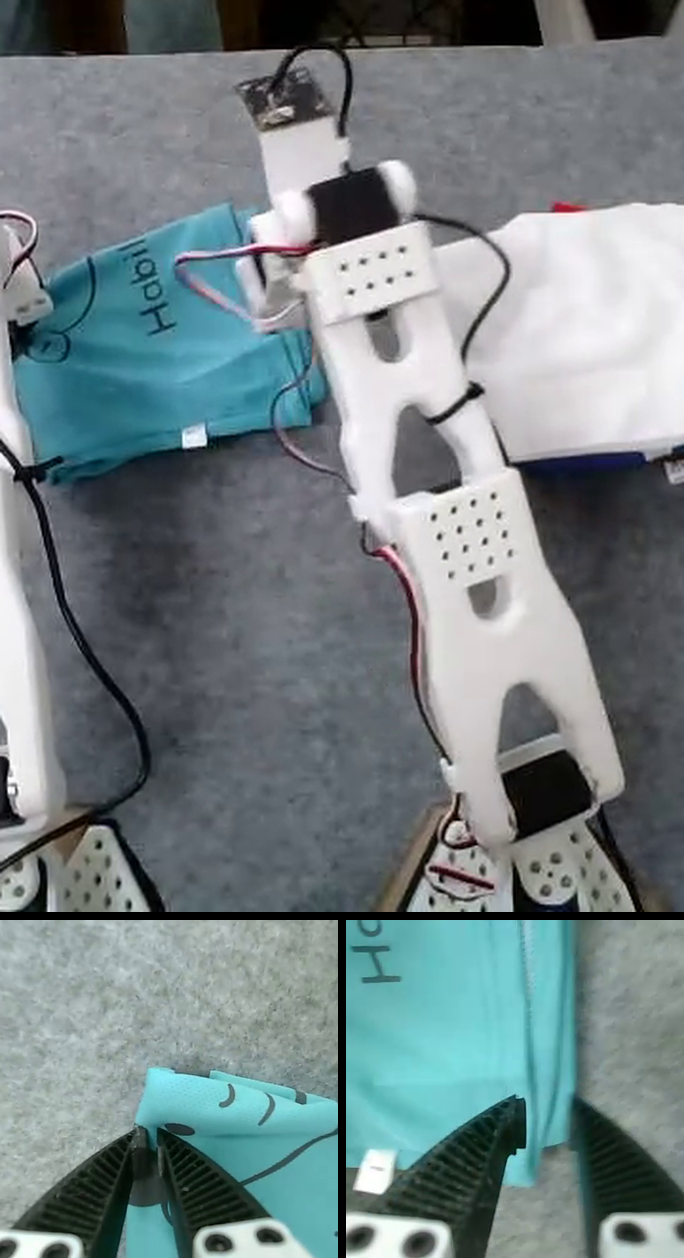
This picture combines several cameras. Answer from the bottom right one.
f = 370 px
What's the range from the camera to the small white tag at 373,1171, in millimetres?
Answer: ~192 millimetres
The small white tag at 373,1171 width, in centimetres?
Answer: ~1.8 centimetres
